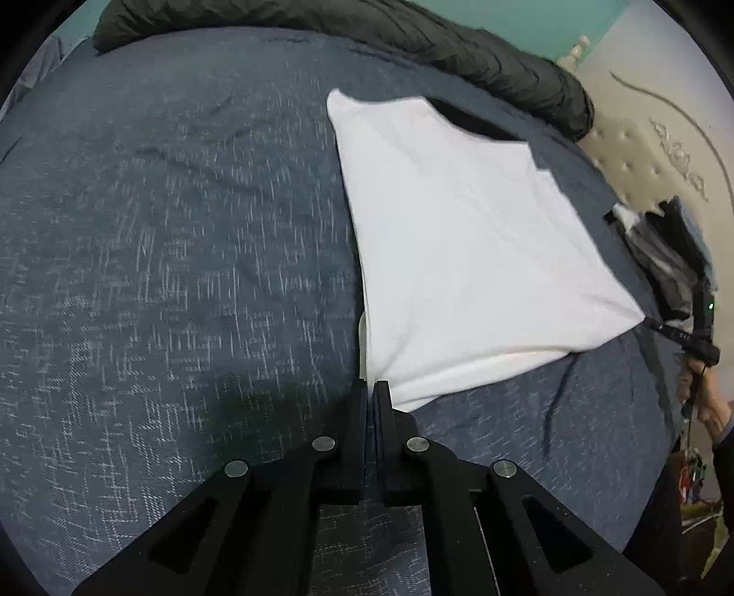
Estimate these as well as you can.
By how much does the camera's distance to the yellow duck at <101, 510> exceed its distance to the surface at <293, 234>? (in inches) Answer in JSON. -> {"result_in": null}
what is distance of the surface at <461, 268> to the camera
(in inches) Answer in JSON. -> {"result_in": 8.3}
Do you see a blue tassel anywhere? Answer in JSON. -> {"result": false}
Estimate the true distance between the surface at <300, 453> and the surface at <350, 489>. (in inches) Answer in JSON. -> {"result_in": 0.8}
